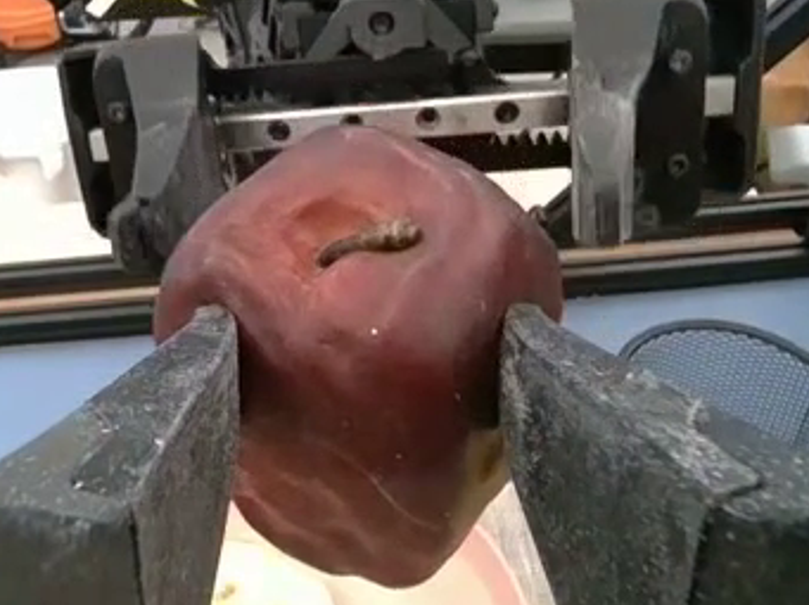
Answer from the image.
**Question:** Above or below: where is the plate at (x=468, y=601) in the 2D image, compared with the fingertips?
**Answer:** below

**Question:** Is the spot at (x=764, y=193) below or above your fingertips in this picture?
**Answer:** above

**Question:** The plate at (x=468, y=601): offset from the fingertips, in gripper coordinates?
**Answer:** 0.060 m right, 0.216 m down, 0.160 m forward

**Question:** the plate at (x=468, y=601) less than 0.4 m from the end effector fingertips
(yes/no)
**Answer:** yes

